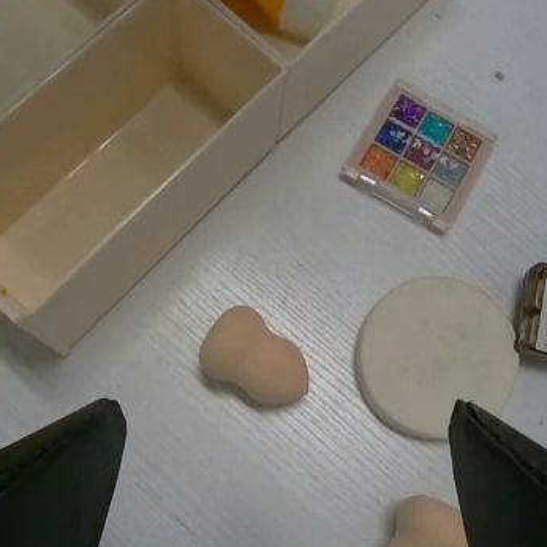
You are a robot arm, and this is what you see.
depth at the multicolour palette at <418, 157> (cm) ... 36
the multicolour palette at <418, 157> aperture needed (cm) ... 7
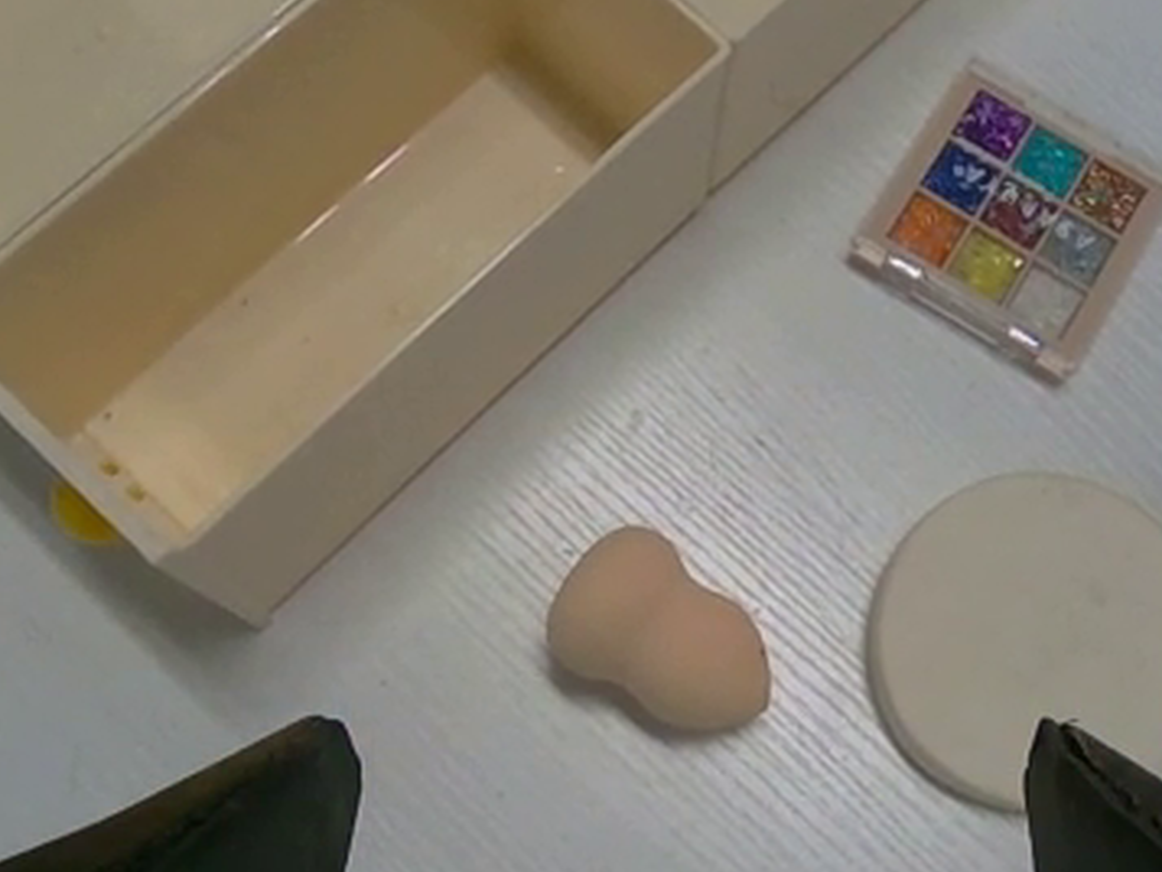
depth at the multicolour palette at <1013, 226> (cm) ... 36
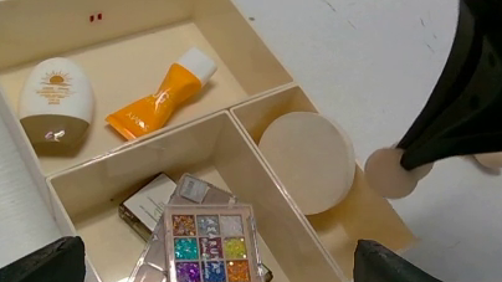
depth at the cream bottle at <57, 98> (cm) ... 41
